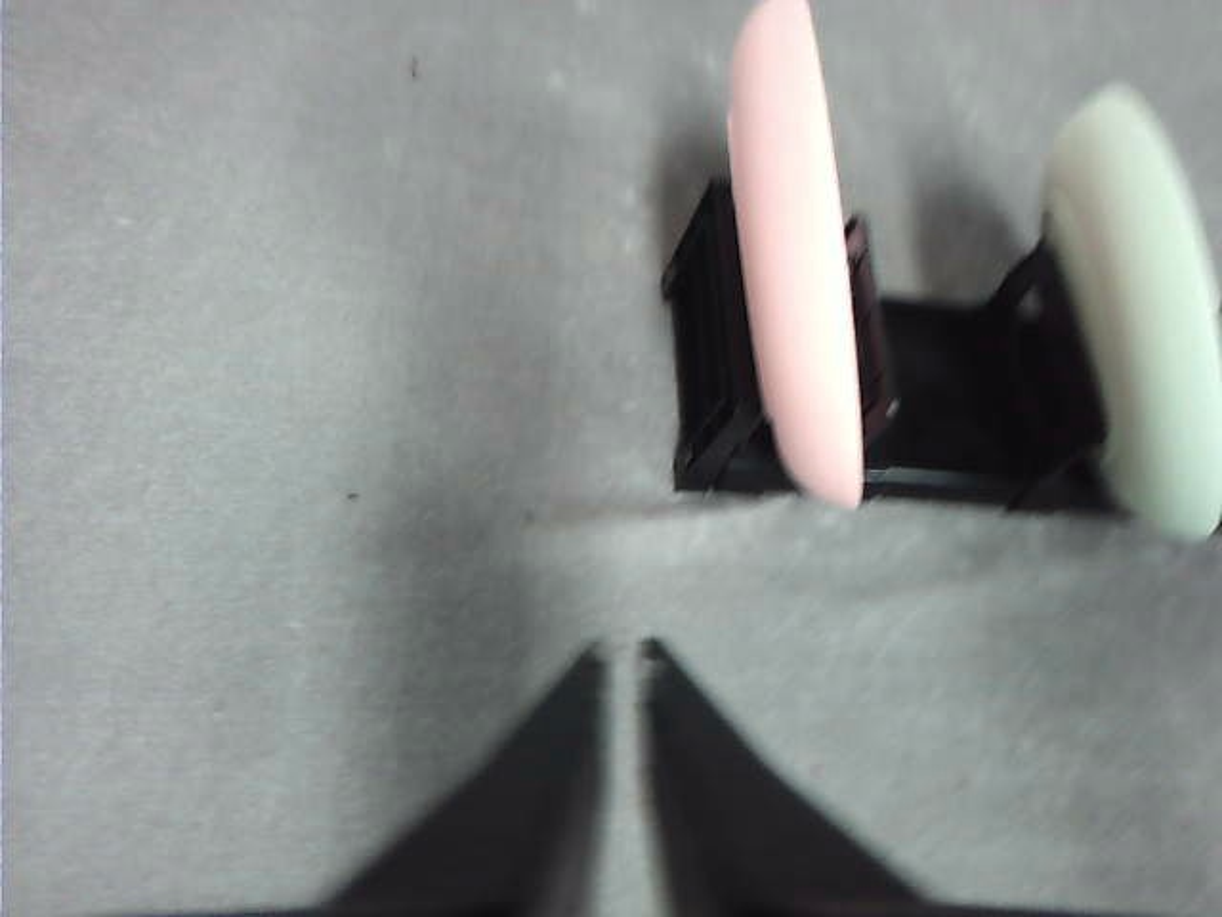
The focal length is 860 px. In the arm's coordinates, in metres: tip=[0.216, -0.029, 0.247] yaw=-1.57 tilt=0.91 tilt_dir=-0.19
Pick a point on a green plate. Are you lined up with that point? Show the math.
Green plate: pixel (1137, 316)
Going straight down, the gripper lands at: (481, 850)
Gap right in the picture ≈ 0.208 m
Gap up in the picture ≈ 0.167 m
Picture right, in the arm's axes = (cos(yaw), sin(yaw)) = (cos(-1.57), sin(-1.57)) = (0.001, -1.000)
Picture up, in the arm's axes = (-sin(yaw), cos(yaw)) = (1.000, 0.001)
Move = gap right × picture right + gap up × picture up = 0.208 × (0.001, -1.000) + 0.167 × (1.000, 0.001) = (0.167, -0.208) m
New position = tip + move = (0.216, -0.029) + (0.167, -0.208) = (0.383, -0.237) m
Distance to move = √(0.167² + (-0.208)²) = 0.267 m
Lined up (within 0.02 m)? 0.267 ≥ 0.02, so no
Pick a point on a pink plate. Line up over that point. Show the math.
Pink plate: pixel (793, 251)
Going straight down, the gripper lands at: (481, 850)
Gap right in the picture ≈ 0.066 m
Gap up in the picture ≈ 0.152 m
Picture right, in the arm's axes = (cos(yaw), sin(yaw)) = (cos(-1.57), sin(-1.57)) = (0.001, -1.000)
Picture up, in the arm's axes = (-sin(yaw), cos(yaw)) = (1.000, 0.001)
Move = gap right × picture right + gap up × picture up = 0.066 × (0.001, -1.000) + 0.152 × (1.000, 0.001) = (0.152, -0.066) m
New position = tip + move = (0.216, -0.029) + (0.152, -0.066) = (0.368, -0.095) m
Distance to move = √(0.152² + (-0.066)²) = 0.166 m
Lined up before moving (within 0.02 m)? 0.166 ≥ 0.02, so no
